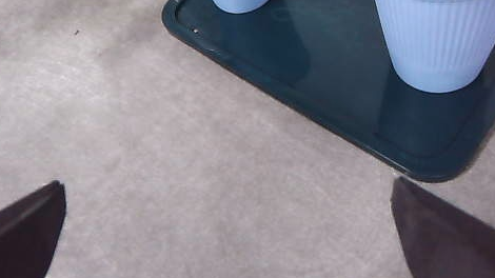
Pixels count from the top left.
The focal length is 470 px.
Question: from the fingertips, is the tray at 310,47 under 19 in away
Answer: yes

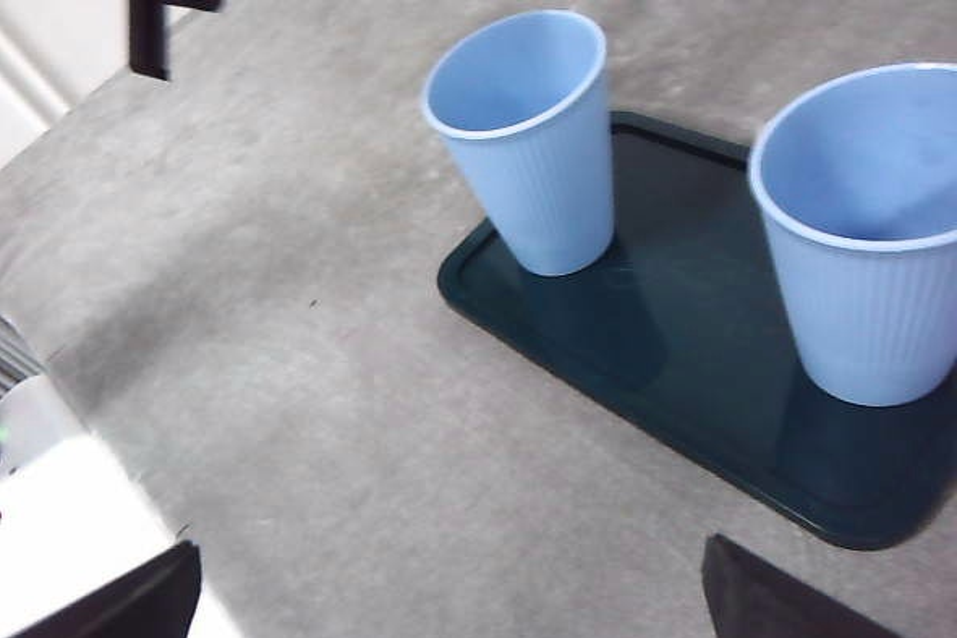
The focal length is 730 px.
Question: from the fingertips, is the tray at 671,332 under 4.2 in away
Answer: no

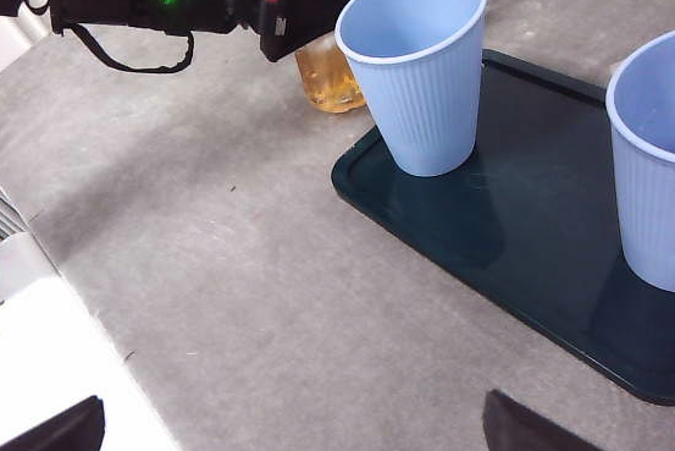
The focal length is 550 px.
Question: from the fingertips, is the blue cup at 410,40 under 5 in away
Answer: no

